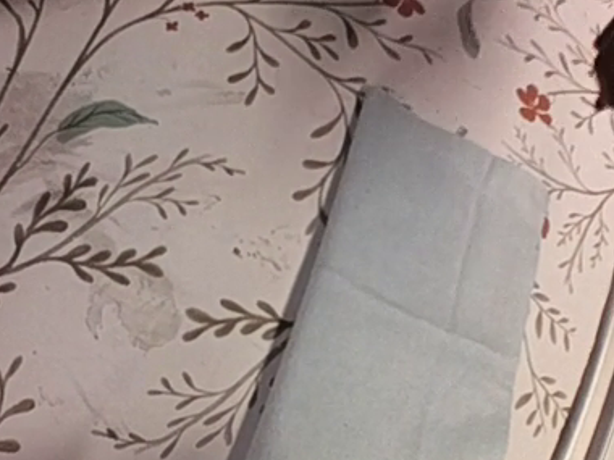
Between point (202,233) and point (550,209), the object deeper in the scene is point (550,209).
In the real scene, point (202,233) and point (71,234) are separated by 3 cm, point to point.
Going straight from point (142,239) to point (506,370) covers 11 cm.
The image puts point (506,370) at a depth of 16 cm.
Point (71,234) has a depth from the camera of 13 cm.
